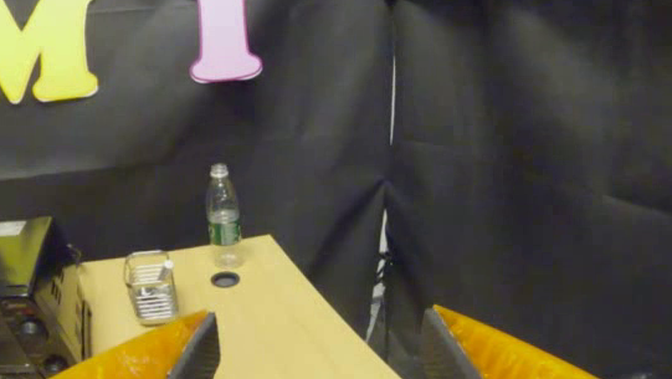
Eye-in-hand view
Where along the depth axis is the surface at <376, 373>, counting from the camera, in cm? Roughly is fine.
49
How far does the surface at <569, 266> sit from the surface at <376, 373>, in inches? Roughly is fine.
19
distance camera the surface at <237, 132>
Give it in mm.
930
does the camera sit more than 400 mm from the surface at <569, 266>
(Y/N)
Y
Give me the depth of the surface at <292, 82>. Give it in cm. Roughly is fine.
98
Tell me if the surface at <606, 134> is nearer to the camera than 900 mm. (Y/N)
Y
